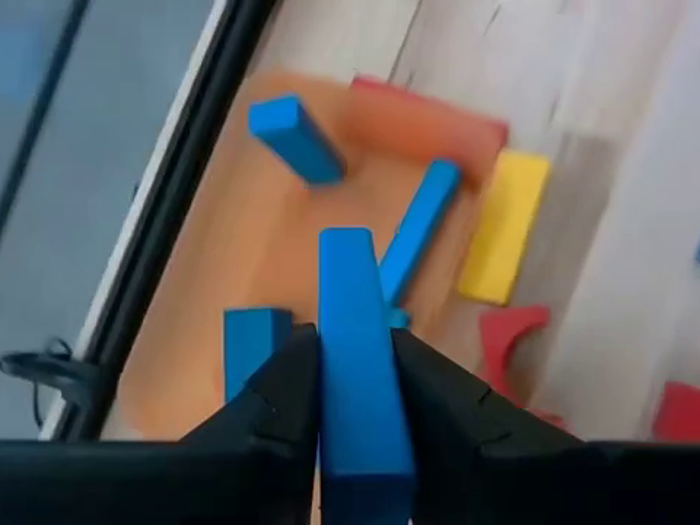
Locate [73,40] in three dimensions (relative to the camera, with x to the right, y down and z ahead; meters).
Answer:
(-0.958, -0.773, 1.557)

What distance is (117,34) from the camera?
1.507m

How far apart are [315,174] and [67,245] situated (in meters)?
1.463

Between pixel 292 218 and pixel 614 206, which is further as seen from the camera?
pixel 292 218

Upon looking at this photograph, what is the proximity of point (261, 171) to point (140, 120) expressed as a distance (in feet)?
4.404

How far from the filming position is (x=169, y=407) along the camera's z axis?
0.269 meters

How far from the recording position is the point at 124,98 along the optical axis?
1.456 meters

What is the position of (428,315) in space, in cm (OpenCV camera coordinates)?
(4.0, 2.8, 25.0)

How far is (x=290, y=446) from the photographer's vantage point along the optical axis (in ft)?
0.182

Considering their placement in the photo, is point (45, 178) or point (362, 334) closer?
point (362, 334)

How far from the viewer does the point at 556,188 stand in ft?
0.815

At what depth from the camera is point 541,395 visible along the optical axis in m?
0.235

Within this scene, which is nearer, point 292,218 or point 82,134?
point 292,218

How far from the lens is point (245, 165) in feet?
0.948

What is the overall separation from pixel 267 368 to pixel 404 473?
2.8cm

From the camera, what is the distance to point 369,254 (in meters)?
0.116

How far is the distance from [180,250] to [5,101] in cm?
183.5

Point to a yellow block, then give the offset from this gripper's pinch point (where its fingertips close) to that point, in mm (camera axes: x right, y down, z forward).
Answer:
(503,226), offset (74, -38, 128)

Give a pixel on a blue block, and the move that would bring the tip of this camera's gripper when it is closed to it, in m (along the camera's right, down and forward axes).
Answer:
[347,314], offset (-0.001, -0.009, -0.011)
